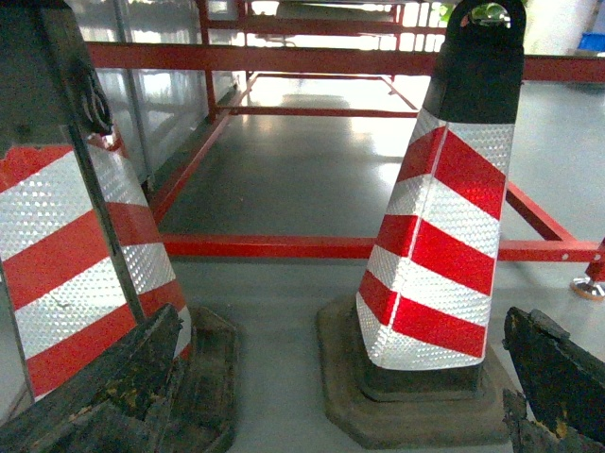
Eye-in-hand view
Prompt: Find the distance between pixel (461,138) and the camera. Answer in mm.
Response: 484 mm.

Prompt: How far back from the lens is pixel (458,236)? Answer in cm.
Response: 54.1 cm.

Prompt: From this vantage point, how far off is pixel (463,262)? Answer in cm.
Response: 56.1 cm.

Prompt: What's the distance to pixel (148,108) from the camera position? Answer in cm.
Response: 128.0 cm.

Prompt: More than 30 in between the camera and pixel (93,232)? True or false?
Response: False.

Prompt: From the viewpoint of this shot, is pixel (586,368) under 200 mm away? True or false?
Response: True.

